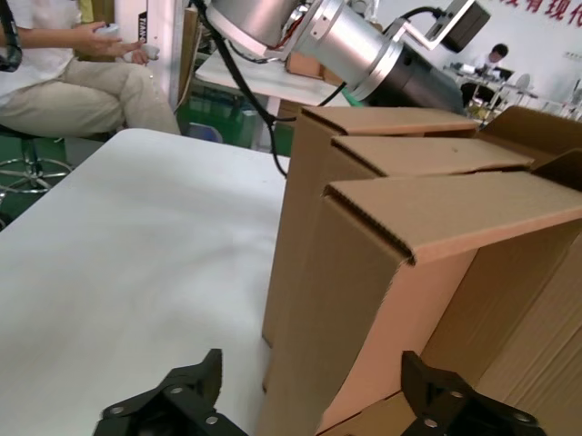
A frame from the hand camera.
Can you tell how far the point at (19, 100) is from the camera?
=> around 102.4 centimeters
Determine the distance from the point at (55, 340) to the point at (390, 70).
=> around 39.2 centimeters
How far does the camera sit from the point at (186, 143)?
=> around 68.6 centimeters
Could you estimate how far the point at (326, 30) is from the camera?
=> around 32.7 centimeters
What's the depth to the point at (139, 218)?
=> around 46.8 centimeters
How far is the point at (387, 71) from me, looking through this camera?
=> around 34.3 centimeters
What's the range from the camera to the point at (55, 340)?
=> around 30.6 centimeters
